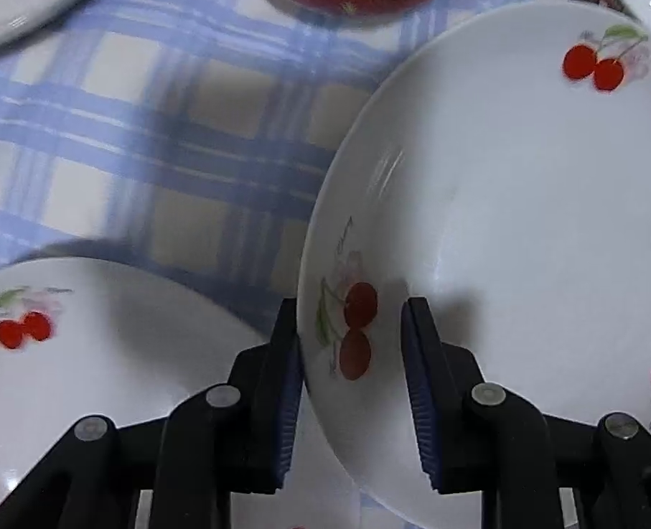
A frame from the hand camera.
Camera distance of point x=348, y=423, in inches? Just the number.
4.8
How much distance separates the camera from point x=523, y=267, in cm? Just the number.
14.3
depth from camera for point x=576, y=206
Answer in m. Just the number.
0.140
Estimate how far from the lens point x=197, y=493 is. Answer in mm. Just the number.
60
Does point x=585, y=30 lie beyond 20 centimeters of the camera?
no
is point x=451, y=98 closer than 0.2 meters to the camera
yes
